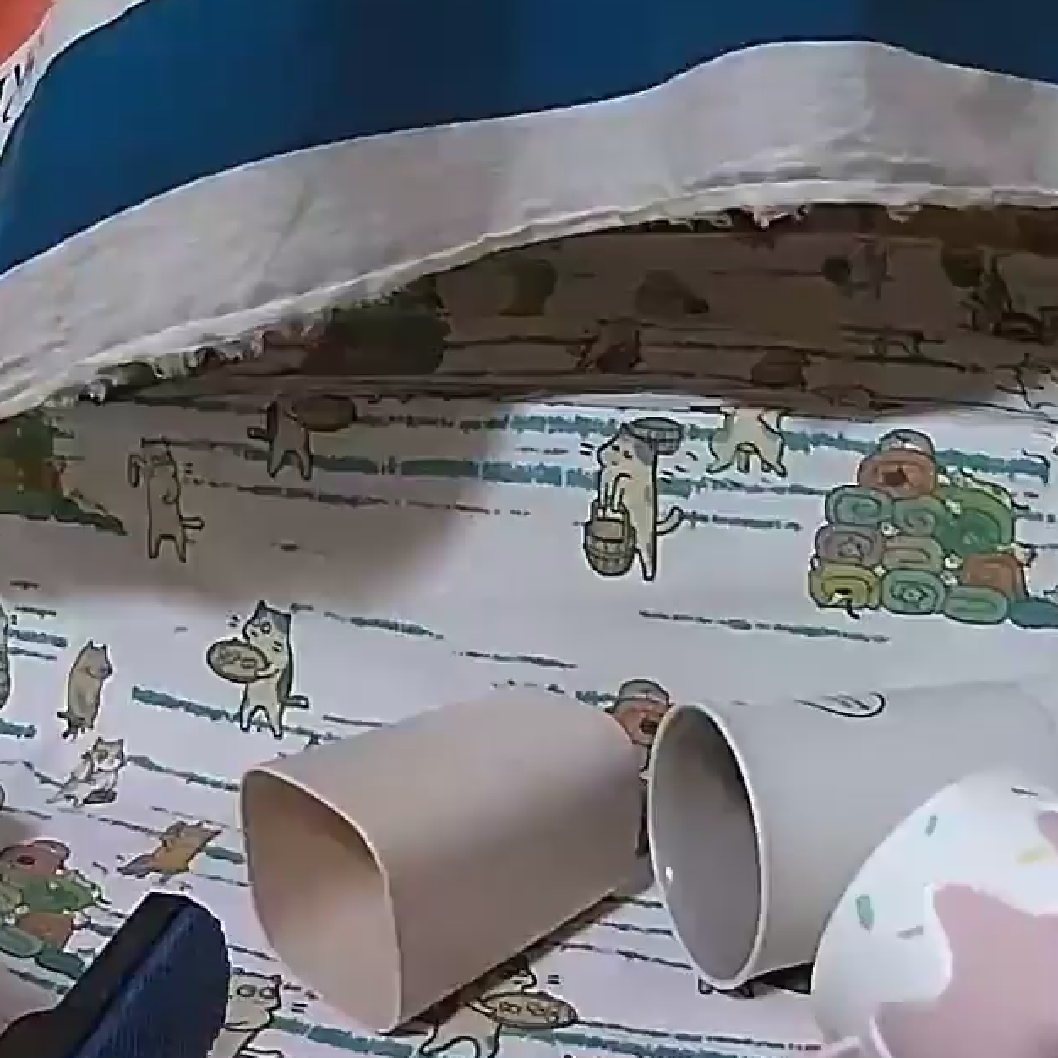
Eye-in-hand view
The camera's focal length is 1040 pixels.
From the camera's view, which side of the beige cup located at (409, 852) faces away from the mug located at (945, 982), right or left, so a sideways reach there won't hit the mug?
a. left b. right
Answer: a
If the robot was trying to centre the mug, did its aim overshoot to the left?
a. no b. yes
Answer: b
